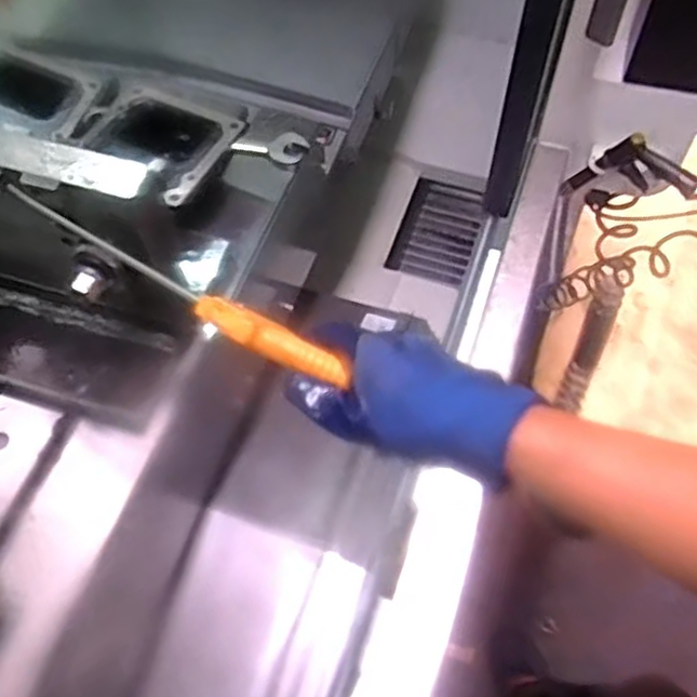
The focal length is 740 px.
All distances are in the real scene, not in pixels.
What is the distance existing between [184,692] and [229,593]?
0.430 ft

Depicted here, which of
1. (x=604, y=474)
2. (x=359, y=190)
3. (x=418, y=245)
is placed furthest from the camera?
(x=418, y=245)

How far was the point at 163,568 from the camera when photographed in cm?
88.0

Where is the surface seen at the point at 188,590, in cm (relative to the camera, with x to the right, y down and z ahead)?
(-20.5, 31.2, 91.8)

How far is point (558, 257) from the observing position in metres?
2.185

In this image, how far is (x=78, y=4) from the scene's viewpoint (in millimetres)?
1656

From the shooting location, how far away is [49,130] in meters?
0.935

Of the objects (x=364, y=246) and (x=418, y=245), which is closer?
(x=364, y=246)

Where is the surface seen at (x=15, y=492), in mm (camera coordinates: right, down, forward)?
(-346, 151, 750)

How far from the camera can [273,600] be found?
38.03 inches

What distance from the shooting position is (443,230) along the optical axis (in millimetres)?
2018

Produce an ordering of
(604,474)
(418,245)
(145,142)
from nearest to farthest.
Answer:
1. (604,474)
2. (145,142)
3. (418,245)

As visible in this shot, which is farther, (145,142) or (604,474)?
(145,142)

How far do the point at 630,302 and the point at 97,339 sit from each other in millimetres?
1623

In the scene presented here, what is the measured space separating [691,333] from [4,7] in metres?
2.156

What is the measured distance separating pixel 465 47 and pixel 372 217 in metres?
0.575

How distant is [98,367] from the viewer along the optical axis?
2.552 ft

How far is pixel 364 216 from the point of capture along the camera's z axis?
1.686m

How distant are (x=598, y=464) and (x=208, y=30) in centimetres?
165.0

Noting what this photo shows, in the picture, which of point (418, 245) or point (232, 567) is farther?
point (418, 245)

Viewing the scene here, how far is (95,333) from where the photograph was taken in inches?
31.85

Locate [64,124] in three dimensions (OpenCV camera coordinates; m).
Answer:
(-0.353, -0.273, 0.934)

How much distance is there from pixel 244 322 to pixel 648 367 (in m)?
1.642
